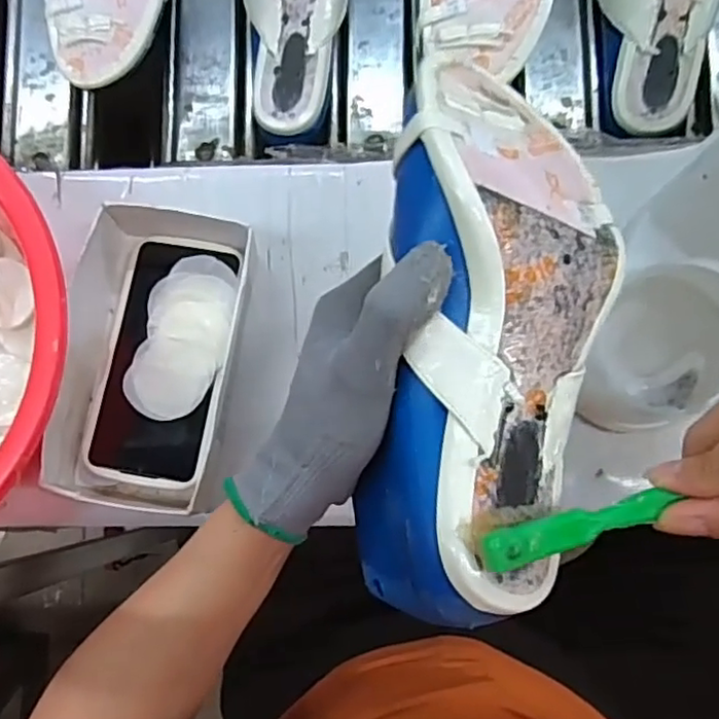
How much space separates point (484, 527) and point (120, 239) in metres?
0.341

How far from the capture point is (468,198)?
9.93 inches

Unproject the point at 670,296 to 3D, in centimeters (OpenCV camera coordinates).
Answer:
(19.6, -3.7, 45.6)

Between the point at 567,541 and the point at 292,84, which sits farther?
the point at 292,84

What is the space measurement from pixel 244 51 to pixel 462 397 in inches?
15.95

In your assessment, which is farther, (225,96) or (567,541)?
(225,96)

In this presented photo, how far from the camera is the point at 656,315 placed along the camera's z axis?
458 mm

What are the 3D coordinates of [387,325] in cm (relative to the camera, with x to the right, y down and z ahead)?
(0.9, -1.2, 25.3)

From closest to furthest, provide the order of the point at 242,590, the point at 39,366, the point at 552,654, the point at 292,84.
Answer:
the point at 242,590, the point at 39,366, the point at 292,84, the point at 552,654

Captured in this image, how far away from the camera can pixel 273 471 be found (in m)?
0.281

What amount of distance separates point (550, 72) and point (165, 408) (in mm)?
384

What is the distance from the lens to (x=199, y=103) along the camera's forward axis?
523 millimetres

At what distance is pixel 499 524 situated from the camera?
0.235 metres

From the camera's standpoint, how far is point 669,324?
1.492 feet

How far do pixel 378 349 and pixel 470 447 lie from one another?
51 millimetres

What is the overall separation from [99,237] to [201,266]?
0.070 m

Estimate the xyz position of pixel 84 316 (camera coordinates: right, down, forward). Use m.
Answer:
(-0.182, -0.028, 0.419)

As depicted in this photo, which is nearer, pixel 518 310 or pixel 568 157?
pixel 518 310

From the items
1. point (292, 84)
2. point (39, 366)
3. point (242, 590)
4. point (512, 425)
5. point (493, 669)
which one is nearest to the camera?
point (512, 425)

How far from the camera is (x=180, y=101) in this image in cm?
52.7

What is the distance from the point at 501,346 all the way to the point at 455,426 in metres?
0.035

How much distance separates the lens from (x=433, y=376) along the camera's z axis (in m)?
0.256

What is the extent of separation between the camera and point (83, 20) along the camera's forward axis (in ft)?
1.542
